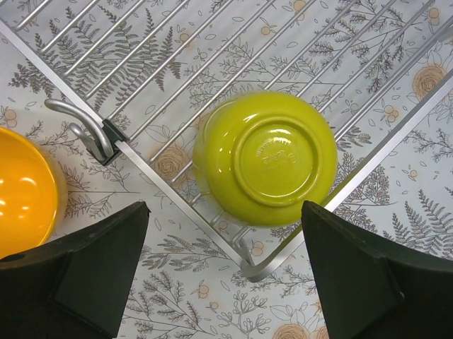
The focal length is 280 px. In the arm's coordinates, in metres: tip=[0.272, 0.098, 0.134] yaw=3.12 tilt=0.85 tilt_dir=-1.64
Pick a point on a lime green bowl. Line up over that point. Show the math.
Lime green bowl: at (265, 159)
Spot straight below the gripper: (221, 200)
Error right in the picture ≈ 0.027 m
Error up in the picture ≈ 0.027 m
Picture right, in the arm's axes = (cos(yaw), sin(yaw)) = (cos(3.12), sin(3.12)) = (-1.000, 0.022)
Picture up, in the arm's axes = (-sin(yaw), cos(yaw)) = (-0.022, -1.000)
Move = error right * picture right + error up * picture up = 0.027 * (-1.000, 0.022) + 0.027 * (-0.022, -1.000) = (-0.028, -0.026) m
New position = tip + move = (0.272, 0.098) + (-0.028, -0.026) = (0.244, 0.072) m
Length of the move = sqrt((-0.028)^2 + (-0.026)^2) = 0.038 m
Lined up to begin with (within 0.02 m)? 0.038 >= 0.02, so no
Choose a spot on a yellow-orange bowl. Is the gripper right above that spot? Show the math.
Yellow-orange bowl: at (22, 191)
Spot straight below the gripper: (221, 200)
Error right in the picture ≈ -0.172 m
Error up in the picture ≈ -0.001 m
Picture right, in the arm's axes = (cos(yaw), sin(yaw)) = (cos(3.12), sin(3.12)) = (-1.000, 0.022)
Picture up, in the arm's axes = (-sin(yaw), cos(yaw)) = (-0.022, -1.000)
Move = error right * picture right + error up * picture up = -0.172 * (-1.000, 0.022) + (-0.001) * (-0.022, -1.000) = (0.172, -0.003) m
New position = tip + move = (0.272, 0.098) + (0.172, -0.003) = (0.444, 0.095) m
Length of the move = sqrt(0.172^2 + (-0.003)^2) = 0.172 m
Lined up (within 0.02 m)? 0.172 >= 0.02, so no
